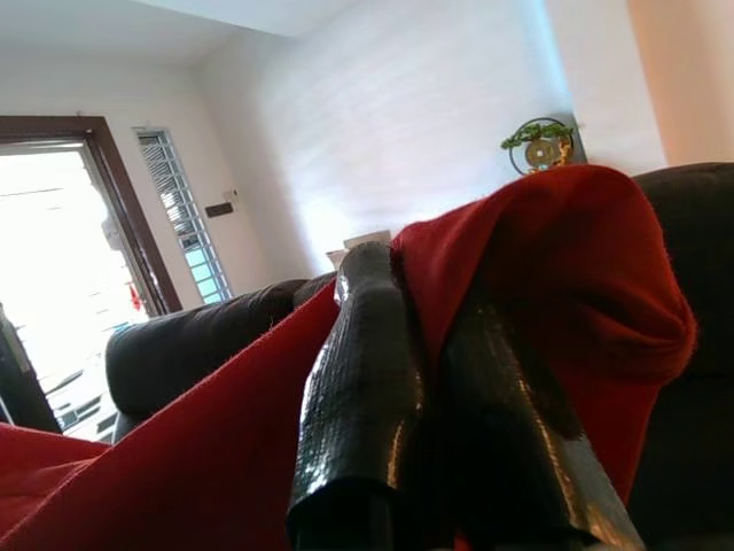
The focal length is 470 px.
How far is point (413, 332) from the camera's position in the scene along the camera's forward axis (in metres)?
0.062

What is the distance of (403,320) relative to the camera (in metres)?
0.062

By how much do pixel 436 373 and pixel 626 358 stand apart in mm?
38

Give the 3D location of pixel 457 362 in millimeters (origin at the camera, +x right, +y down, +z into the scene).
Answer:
(11, 12, 58)

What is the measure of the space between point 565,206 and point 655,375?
0.032 m

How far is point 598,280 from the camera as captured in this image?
0.249 ft

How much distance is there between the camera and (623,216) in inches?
2.97

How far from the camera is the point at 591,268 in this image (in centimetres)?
7.6

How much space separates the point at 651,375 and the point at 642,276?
0.017m

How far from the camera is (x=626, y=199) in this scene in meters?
0.076

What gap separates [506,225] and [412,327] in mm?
24

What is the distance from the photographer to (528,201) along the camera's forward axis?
0.073 metres

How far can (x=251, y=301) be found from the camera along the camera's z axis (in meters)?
0.885

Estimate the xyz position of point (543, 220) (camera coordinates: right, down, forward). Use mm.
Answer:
(28, -8, 74)

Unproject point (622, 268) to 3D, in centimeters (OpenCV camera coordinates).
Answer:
(4.1, 0.0, 7.5)

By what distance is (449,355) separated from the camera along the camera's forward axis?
0.196 feet
